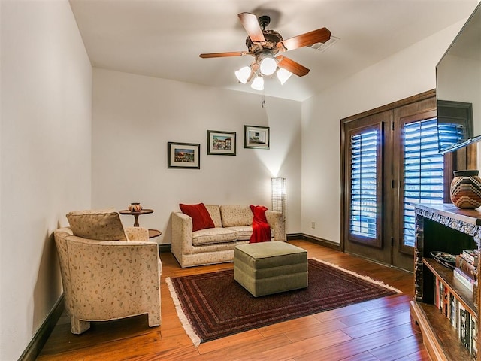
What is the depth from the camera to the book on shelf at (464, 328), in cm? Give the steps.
Edges: (459, 302), (468, 349)
True size across the line of sight ≈ 27.5 cm
Apparent size = √((468 − 459)² + (349 − 302)²) = 48 px
Focal length ≈ 270 px
Distance = focal length × true size ÷ apparent size = 270 × 27.5 ÷ 48 = 154.7 cm
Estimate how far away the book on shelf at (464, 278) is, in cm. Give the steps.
Edges: (453, 270), (473, 286)
True size across the line of sight ≈ 15.5 cm
Apparent size = √((473 − 453)² + (286 − 270)²) = 26 px
Distance = focal length × true size ÷ apparent size = 270 × 15.5 ÷ 26 = 161.0 cm
